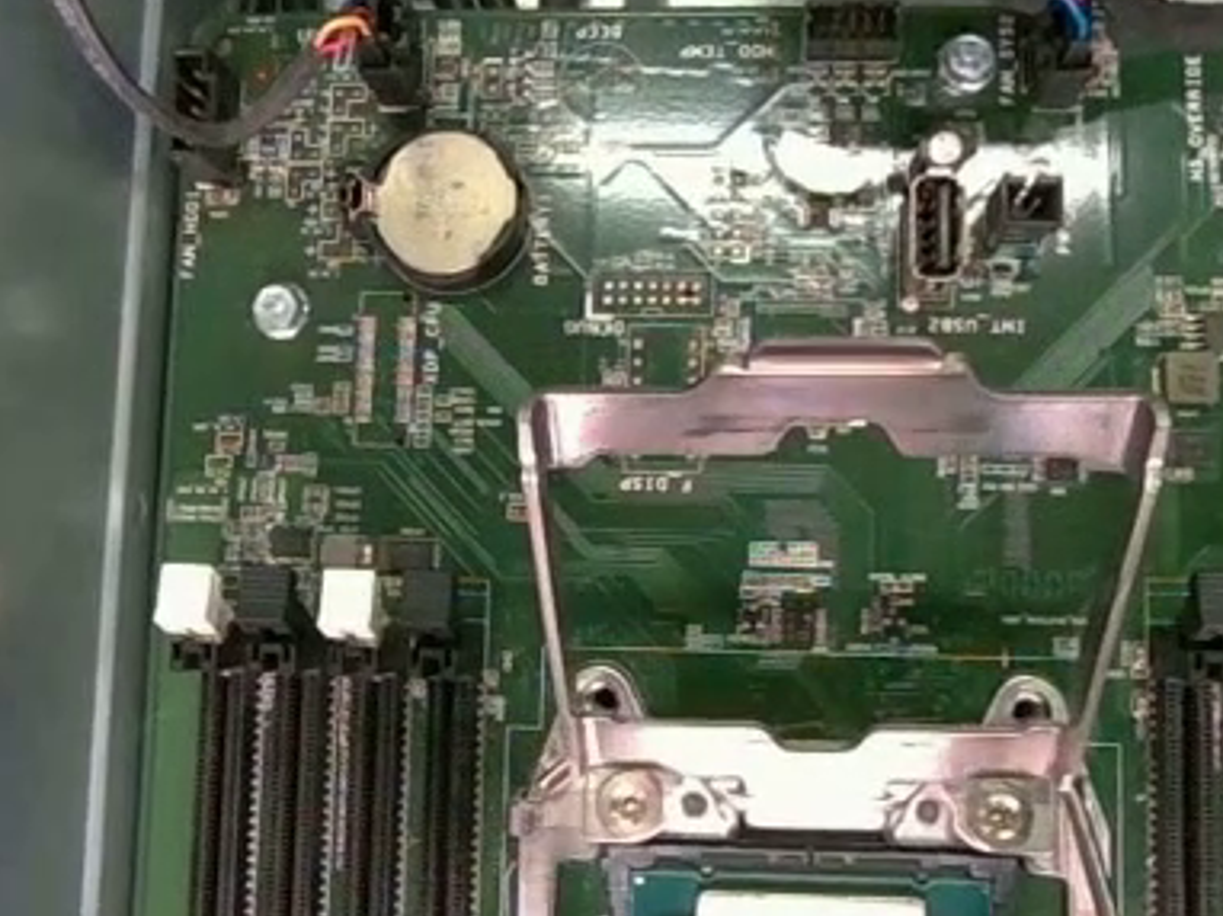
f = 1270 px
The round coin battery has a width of two centimetres.
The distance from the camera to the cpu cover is seventeen centimetres.
